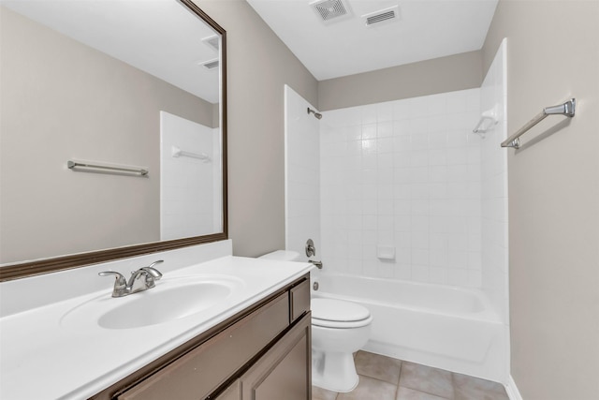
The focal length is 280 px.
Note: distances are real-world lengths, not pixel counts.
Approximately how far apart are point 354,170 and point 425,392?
1.82m

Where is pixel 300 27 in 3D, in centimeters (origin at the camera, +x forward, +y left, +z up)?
(203, -1, 124)

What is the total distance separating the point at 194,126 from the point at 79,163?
0.57m

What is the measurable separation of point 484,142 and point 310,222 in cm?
158

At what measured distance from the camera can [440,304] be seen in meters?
2.38

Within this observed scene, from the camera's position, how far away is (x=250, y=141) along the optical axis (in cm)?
178

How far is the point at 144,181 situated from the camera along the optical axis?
111 cm

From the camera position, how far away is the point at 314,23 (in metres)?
1.98

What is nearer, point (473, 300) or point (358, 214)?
point (473, 300)

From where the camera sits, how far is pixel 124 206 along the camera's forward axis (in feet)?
3.39

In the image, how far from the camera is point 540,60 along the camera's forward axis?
1.20 metres

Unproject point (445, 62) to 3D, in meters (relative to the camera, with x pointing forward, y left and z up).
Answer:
(2.45, -1.27, 1.20)

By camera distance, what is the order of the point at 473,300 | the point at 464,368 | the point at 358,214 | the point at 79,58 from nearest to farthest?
the point at 79,58
the point at 464,368
the point at 473,300
the point at 358,214

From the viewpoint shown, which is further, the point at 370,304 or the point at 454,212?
the point at 454,212

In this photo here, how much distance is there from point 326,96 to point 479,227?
1871 millimetres

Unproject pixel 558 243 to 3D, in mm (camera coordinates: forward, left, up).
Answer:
(1062, -976, -162)

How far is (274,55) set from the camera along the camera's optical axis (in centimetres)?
209

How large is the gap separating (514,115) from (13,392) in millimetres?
2124

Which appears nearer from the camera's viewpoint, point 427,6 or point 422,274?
point 427,6

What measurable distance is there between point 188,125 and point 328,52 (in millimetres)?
1569

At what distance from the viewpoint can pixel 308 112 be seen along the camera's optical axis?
260 cm

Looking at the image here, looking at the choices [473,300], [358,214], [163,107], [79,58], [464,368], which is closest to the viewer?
[79,58]

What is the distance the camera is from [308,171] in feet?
8.66
